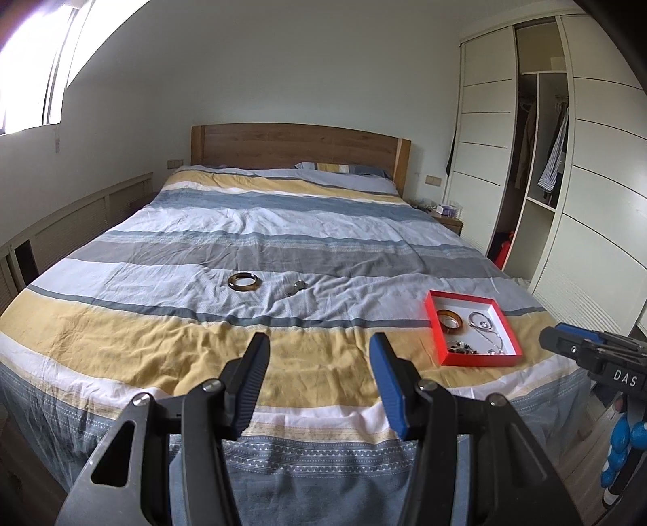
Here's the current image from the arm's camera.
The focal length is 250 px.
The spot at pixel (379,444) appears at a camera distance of 0.263 meters.
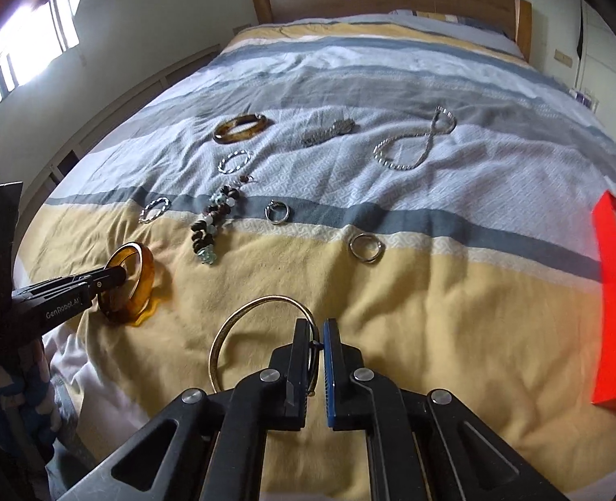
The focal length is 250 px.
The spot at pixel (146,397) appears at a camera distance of 0.116 meters.
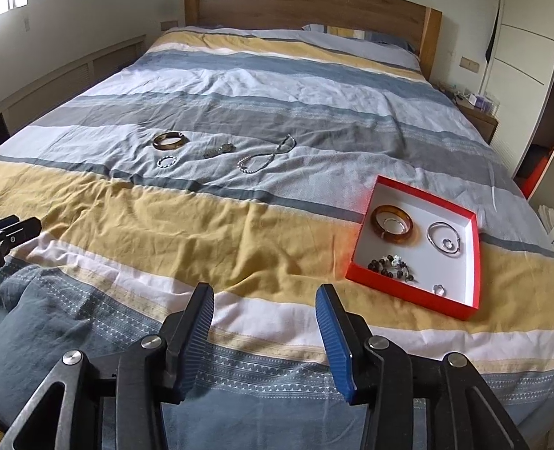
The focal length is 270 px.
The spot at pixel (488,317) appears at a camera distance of 0.302 meters.
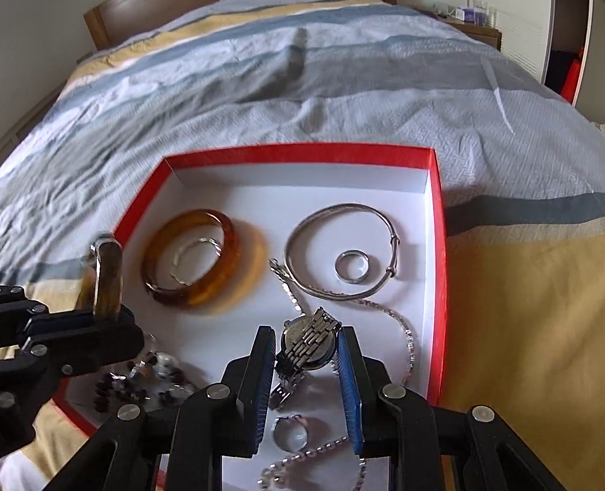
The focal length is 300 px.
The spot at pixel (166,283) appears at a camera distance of 0.185 meters.
